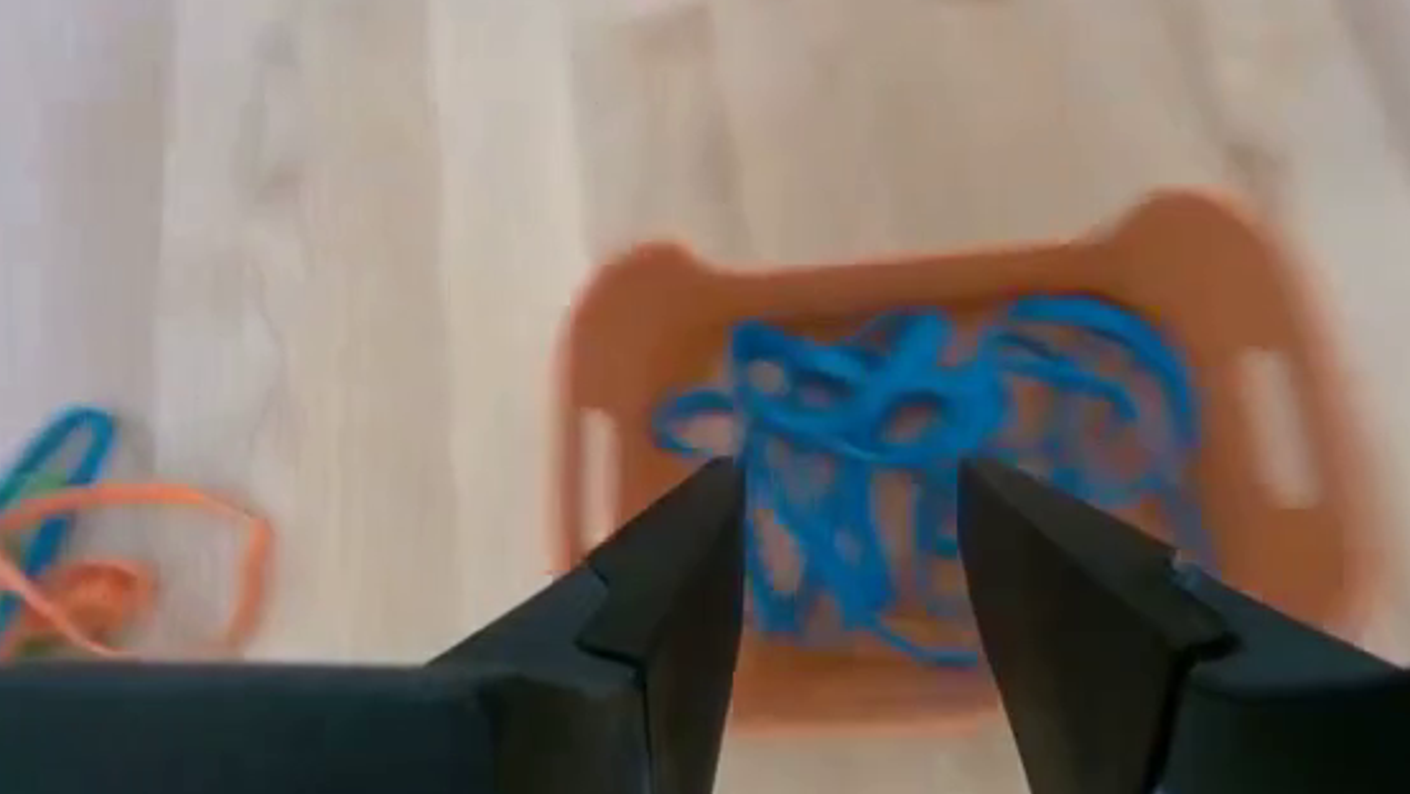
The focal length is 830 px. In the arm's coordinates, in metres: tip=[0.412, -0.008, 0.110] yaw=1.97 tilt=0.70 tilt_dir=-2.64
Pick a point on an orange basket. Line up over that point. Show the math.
Orange basket: at (1189, 265)
Where the gripper would land: (858, 579)
Offset right in the picture ≈ 0.077 m
Offset up in the picture ≈ 0.065 m
Picture right, in the arm's axes = (cos(yaw), sin(yaw)) = (cos(1.97), sin(1.97)) = (-0.389, 0.921)
Picture up, in the arm's axes = (-sin(yaw), cos(yaw)) = (-0.921, -0.389)
Move = offset right × picture right + offset up × picture up = 0.077 × (-0.389, 0.921) + 0.065 × (-0.921, -0.389) = (-0.090, 0.046) m
New position = tip + move = (0.412, -0.008) + (-0.090, 0.046) = (0.322, 0.038) m
Distance to move = √((-0.090)² + 0.046²) = 0.101 m
Lined up already (within 0.02 m)? 0.101 ≥ 0.02, so no
